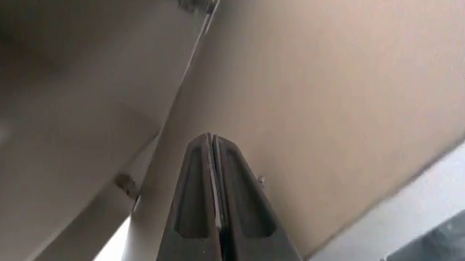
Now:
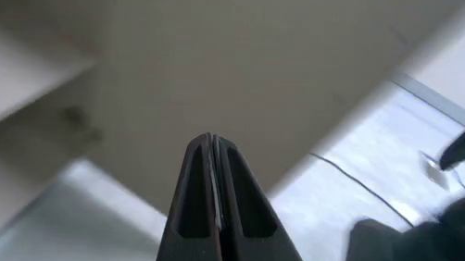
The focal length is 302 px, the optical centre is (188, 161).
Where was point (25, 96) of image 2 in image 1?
[105, 171]
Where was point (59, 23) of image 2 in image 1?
[123, 91]
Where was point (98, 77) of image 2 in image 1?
[159, 142]
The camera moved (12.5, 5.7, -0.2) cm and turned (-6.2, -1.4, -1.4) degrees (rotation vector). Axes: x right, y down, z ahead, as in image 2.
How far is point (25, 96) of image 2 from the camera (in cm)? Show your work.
In image 1: (105, 171)
Lens distortion: small
Without the rotation = (105, 171) rotated by (6.2, 1.4, 1.4) degrees = (113, 136)
Parallax in x = 113 - 25 = 88 px
Pixels from centre = 113 - 188 = -75 px
Depth = (focal length × move right - pixels from centre × move ahead) / parallax = (302 × 12.5 - (-75) × (-0.2)) / 88 = (3775 - 15) / 88 = 3760 / 88 = 42.7 cm
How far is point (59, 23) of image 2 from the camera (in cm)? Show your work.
In image 1: (123, 91)
Lens distortion: small
Without the rotation = (123, 91) rotated by (6.2, 1.4, 1.4) degrees = (131, 54)
Parallax in x = 131 - 59 = 72 px
Pixels from centre = 131 - 188 = -57 px
Depth = (focal length × move right - pixels from centre × move ahead) / parallax = (302 × 12.5 - (-57) × (-0.2)) / 72 = (3775 - 11.4) / 72 = 3763.6 / 72 = 52.3 cm
